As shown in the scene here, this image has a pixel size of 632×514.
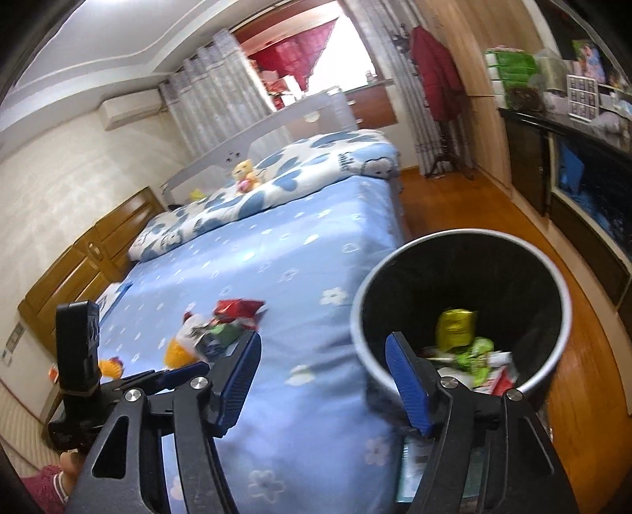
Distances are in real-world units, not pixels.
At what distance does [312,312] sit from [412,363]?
297mm

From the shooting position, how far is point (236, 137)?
1.515 meters

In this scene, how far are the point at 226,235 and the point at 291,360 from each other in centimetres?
87.3

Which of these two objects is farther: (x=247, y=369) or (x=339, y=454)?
(x=339, y=454)

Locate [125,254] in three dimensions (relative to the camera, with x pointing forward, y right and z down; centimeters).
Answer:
(154.9, -161.8, -14.6)

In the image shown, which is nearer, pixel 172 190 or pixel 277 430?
pixel 277 430

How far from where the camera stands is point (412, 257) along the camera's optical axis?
0.847ft

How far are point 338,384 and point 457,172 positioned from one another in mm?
2181

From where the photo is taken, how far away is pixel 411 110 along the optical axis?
64.28 inches

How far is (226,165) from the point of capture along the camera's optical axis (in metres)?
1.663

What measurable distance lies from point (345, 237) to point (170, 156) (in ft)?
8.726

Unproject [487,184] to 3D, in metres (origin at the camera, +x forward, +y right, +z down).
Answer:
(1.456, 1.281, -0.662)

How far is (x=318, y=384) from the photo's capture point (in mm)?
282

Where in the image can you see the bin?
(561, 348)

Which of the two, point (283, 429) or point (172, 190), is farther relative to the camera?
point (172, 190)

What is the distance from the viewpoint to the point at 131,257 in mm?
1566

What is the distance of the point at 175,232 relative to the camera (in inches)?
53.31

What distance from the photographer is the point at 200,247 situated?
1.105 meters
